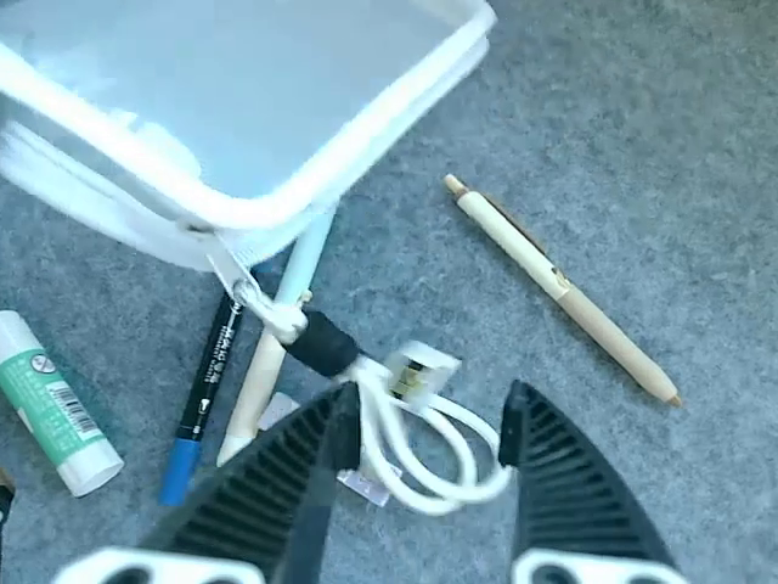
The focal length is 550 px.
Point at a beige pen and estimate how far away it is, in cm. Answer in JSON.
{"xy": [559, 286], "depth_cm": 24.3}
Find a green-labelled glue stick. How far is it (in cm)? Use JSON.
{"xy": [49, 408], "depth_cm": 21.1}
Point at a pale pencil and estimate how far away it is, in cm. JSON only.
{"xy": [257, 394], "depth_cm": 22.5}
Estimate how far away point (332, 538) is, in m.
0.22
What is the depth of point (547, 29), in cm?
29.6
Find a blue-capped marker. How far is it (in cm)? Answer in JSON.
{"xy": [201, 394], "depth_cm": 22.4}
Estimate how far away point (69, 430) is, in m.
0.21
